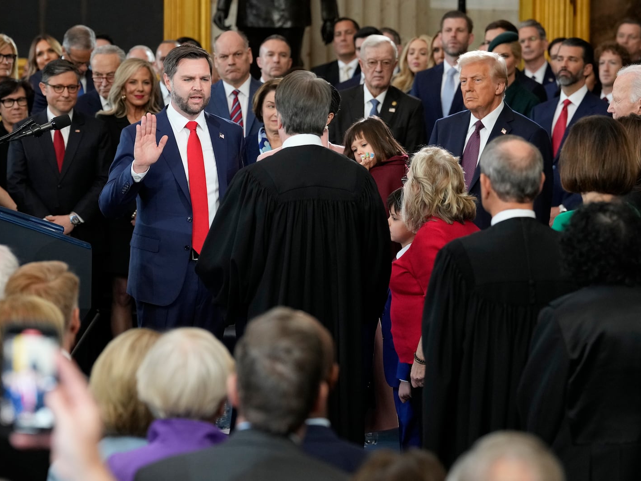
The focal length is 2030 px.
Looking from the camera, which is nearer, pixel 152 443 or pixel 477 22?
pixel 152 443

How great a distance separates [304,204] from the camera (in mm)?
7883

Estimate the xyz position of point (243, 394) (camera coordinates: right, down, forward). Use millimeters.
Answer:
(-162, 323, 4261)

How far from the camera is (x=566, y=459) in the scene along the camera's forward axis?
19.6 ft

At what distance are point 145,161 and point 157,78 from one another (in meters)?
4.46

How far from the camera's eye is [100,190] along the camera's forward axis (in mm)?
12540

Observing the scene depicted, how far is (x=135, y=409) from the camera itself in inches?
195

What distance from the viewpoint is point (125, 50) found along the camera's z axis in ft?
68.6

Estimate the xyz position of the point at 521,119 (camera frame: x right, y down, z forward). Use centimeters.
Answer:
(108, -65, 1089)

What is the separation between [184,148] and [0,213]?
3.30ft

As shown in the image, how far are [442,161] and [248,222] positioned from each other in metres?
0.93

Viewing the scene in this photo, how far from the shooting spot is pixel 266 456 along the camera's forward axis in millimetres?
4074

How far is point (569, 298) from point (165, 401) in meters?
1.73

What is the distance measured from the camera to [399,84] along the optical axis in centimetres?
1750

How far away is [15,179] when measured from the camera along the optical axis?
492 inches

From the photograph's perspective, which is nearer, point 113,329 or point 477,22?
point 113,329

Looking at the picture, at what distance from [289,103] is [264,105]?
3.98m

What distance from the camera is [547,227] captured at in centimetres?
672

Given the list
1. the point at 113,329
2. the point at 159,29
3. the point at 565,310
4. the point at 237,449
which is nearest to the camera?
the point at 237,449

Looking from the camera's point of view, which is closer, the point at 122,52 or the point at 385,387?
the point at 385,387

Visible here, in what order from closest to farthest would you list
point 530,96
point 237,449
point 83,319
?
point 237,449 < point 83,319 < point 530,96

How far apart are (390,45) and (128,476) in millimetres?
9911

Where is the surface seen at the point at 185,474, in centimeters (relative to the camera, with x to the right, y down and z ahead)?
(-27, 48, 412)
